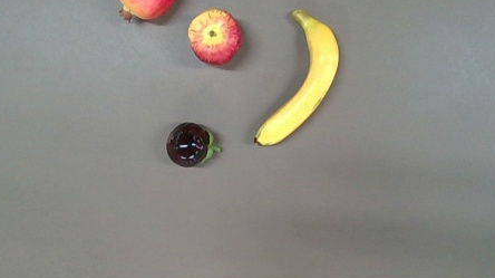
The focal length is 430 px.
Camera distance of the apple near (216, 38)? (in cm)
The camera is separated from the apple near (216, 38) by 54.7 centimetres.
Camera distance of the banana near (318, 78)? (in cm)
The camera is separated from the banana near (318, 78) by 57.7 centimetres.
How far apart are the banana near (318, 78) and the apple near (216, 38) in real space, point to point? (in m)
A string stretched from the banana near (318, 78) to the apple near (216, 38) would measure 0.144 metres.
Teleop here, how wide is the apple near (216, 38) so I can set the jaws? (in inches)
The apple near (216, 38) has a width of 2.6 inches.
